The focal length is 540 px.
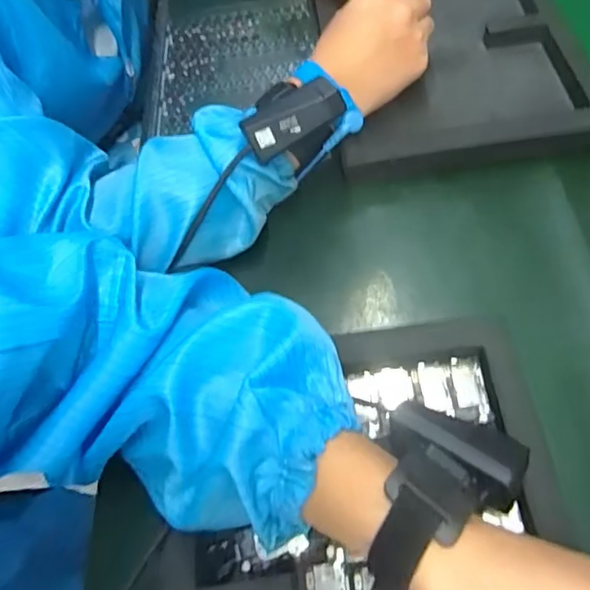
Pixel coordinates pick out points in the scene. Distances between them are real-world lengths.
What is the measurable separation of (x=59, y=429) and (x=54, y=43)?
11.83 inches

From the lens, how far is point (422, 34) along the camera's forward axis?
39.2cm

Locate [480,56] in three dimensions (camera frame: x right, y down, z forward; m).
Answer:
(0.174, -0.224, 0.461)

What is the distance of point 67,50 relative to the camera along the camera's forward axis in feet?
1.403

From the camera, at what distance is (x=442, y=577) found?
0.801 feet

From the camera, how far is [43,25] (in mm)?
399

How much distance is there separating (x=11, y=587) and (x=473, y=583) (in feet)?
1.185

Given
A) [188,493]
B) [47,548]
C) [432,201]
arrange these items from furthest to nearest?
[47,548]
[432,201]
[188,493]

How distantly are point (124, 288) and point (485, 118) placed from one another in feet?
0.984

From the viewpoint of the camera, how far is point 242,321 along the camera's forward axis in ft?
0.969

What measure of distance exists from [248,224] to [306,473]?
186 mm

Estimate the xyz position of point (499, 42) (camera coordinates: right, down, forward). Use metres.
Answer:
(0.192, -0.237, 0.458)

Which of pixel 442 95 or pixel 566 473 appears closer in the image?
pixel 566 473

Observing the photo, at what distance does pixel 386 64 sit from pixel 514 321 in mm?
218

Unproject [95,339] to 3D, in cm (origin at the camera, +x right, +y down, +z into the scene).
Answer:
(-10.8, 1.9, 31.2)

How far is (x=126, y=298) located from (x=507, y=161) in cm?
30.6

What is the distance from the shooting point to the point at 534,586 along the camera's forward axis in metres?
0.237

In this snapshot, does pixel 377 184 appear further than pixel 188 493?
Yes

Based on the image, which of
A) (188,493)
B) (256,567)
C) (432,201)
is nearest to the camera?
(188,493)

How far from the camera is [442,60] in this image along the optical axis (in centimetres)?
46.7

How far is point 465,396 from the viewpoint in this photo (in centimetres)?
35.2

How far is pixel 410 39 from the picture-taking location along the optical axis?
0.383m
